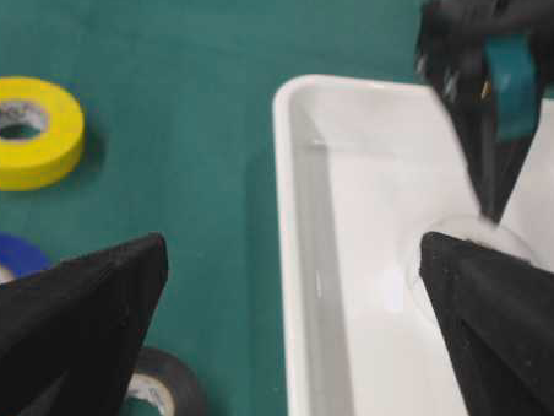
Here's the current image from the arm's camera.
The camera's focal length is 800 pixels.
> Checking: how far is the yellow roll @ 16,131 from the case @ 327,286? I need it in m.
0.203 m
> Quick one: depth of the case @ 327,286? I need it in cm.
44.0 cm
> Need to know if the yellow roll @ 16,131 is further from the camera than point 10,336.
yes
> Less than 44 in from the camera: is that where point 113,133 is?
yes
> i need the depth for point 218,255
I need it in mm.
441 mm
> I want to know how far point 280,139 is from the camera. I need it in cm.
45.1 cm
